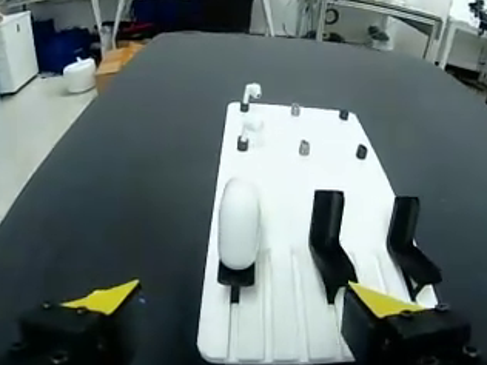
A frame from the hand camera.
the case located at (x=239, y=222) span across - 2.2 cm
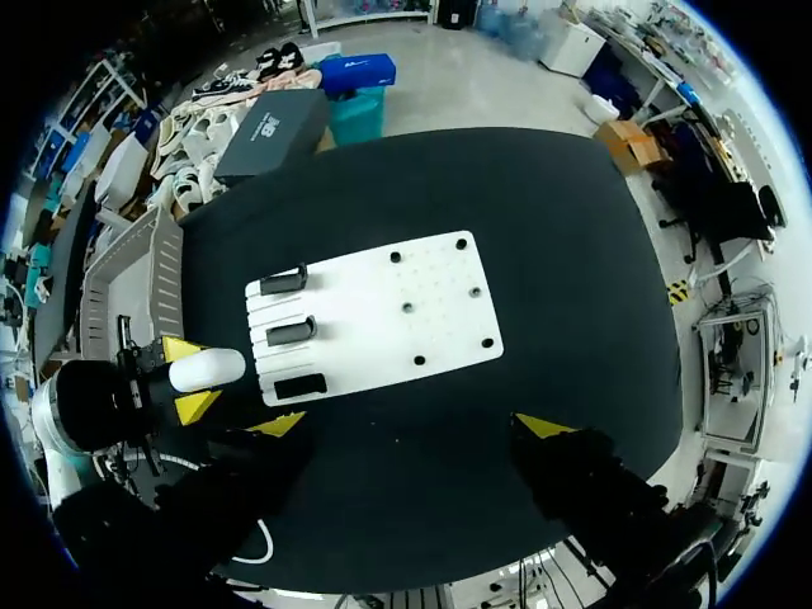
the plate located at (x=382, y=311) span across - 15.9 cm
